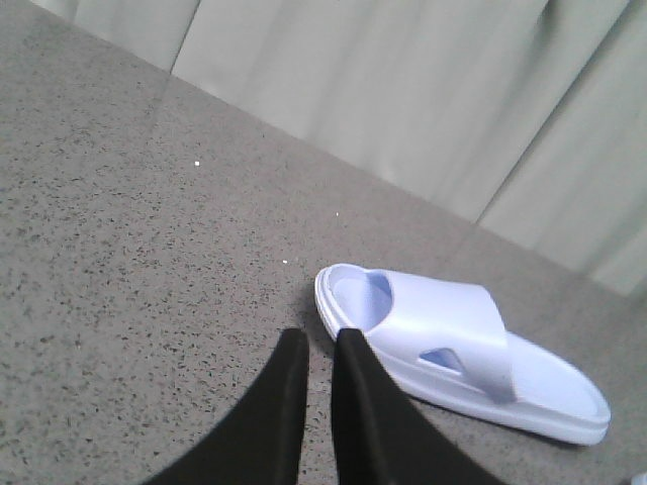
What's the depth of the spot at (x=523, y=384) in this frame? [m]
It's about 0.348m away.
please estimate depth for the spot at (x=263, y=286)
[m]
I'd say 0.347m.
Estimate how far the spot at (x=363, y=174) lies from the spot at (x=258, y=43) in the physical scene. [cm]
Approximately 20.0cm.
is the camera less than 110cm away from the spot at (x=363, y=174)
yes
